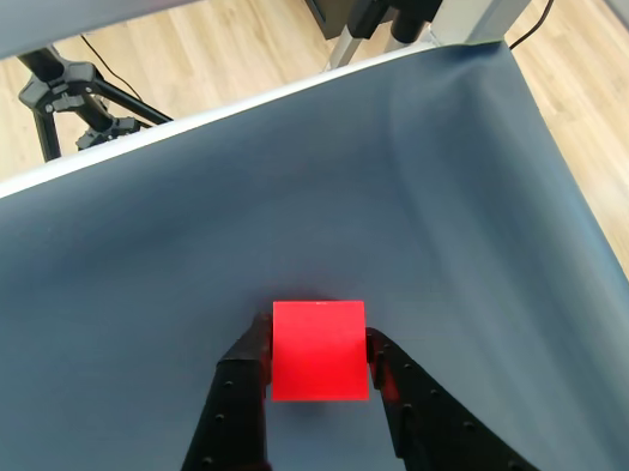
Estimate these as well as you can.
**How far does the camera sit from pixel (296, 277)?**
18.1 cm

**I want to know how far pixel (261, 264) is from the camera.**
18.0 cm

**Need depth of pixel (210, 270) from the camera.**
17.5 cm

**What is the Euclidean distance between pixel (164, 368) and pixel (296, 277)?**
8.9 cm

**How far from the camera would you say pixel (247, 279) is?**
17.7 cm

